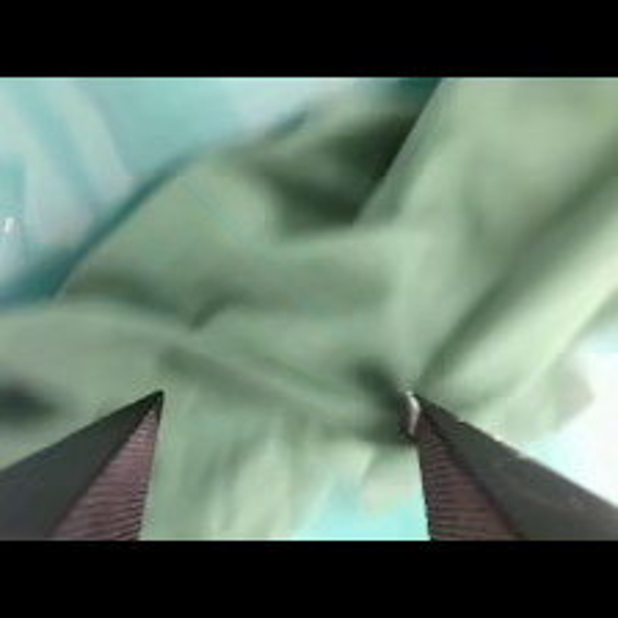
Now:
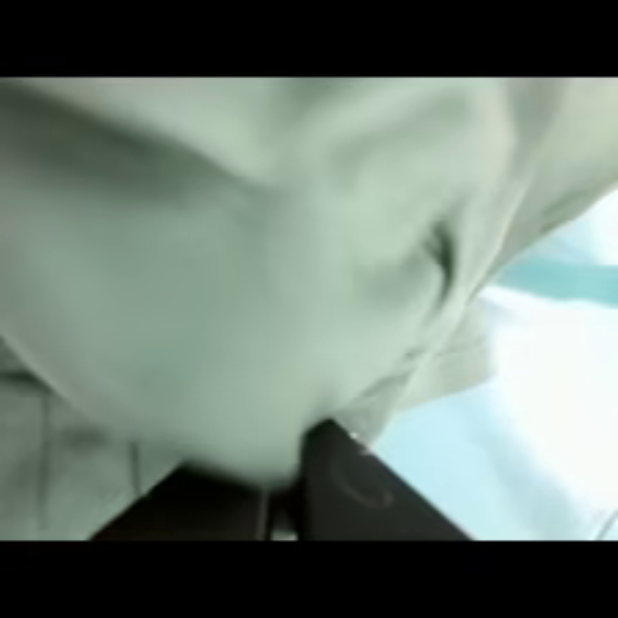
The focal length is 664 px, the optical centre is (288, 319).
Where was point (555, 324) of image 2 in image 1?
out of view
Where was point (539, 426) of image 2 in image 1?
out of view
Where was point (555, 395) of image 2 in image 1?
out of view
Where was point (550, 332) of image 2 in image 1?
out of view
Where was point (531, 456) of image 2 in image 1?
out of view
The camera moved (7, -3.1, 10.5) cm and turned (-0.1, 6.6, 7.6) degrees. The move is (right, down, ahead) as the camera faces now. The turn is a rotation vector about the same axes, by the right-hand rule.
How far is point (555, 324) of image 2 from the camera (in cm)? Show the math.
In image 1: out of view, so can't triangulate
Depth by eye ≈ 37.1 cm
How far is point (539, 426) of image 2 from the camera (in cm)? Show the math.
In image 1: out of view, so can't triangulate
Depth by eye ≈ 36.9 cm
